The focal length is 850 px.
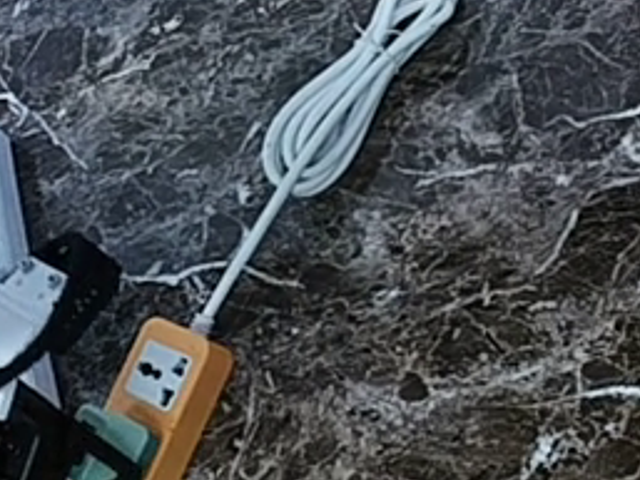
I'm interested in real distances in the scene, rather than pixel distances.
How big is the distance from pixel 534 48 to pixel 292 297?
8.19 inches

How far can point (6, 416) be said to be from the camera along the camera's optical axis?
0.360 m

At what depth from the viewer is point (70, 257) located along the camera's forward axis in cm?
38.9

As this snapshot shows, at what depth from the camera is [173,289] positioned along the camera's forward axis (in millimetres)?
530

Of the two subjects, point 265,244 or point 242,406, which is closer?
point 242,406

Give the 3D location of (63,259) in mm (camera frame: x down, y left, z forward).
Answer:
(11, 120, 391)

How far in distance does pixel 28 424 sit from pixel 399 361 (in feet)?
0.655

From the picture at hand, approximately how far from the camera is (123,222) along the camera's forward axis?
1.851 ft

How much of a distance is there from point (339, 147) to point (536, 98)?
0.120m

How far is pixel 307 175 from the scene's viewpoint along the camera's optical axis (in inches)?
19.32

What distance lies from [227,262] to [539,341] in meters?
0.196

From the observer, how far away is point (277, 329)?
19.48 inches

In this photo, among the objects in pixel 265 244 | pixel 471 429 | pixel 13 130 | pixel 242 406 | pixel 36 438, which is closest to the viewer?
pixel 36 438

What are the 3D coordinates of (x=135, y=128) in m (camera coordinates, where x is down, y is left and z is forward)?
(-0.078, 0.131, 0.591)

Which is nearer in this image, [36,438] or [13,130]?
[36,438]

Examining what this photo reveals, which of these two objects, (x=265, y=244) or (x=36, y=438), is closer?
(x=36, y=438)

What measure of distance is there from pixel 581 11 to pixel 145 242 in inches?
12.37

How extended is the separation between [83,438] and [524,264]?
0.245 metres

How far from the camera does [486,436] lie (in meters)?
0.429

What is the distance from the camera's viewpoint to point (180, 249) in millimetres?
539

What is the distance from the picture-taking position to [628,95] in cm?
46.5

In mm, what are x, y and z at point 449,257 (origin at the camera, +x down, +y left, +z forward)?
(10, -72, 472)

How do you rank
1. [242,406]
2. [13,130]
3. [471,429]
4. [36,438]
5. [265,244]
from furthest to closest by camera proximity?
[13,130], [265,244], [242,406], [471,429], [36,438]
